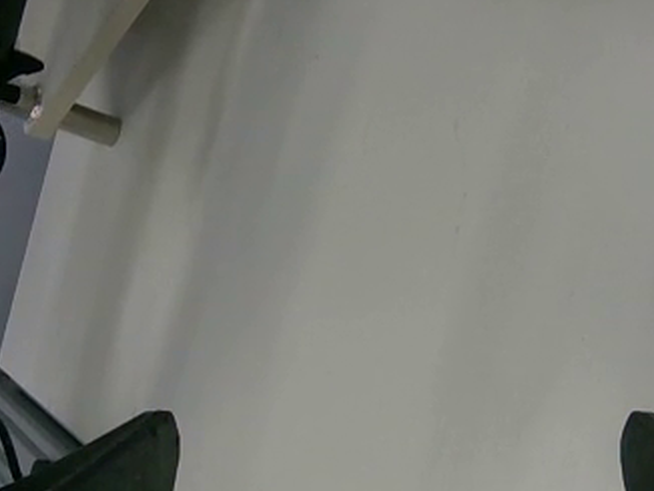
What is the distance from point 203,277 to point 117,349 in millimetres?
118

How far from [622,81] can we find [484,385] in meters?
0.137

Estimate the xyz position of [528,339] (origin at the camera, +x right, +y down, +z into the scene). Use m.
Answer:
(0.084, 0.039, 0.318)

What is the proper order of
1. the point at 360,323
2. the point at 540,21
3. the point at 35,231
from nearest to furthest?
the point at 540,21 < the point at 360,323 < the point at 35,231

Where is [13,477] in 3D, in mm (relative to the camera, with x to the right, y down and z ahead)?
(-267, 199, 678)

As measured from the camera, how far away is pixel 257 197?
1.625ft

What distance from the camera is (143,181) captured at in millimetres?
619

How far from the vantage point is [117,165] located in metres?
0.663

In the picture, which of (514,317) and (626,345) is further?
(514,317)

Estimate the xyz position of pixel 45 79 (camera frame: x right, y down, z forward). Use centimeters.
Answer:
(-21.1, -12.3, 62.9)

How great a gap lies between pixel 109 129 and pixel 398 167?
1.130ft

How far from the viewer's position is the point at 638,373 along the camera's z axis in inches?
10.91

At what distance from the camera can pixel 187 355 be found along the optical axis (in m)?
0.518

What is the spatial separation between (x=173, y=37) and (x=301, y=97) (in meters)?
0.194

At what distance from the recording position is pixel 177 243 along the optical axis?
0.561m

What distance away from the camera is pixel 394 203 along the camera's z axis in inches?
15.74

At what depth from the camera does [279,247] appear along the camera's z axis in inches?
18.39

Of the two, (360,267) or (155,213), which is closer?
(360,267)

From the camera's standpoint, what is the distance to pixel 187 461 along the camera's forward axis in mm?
491

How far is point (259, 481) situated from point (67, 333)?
30.2 centimetres

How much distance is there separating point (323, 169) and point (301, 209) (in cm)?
2.6

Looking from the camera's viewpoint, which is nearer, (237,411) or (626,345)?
(626,345)

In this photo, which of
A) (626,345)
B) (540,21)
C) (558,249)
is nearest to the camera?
(626,345)
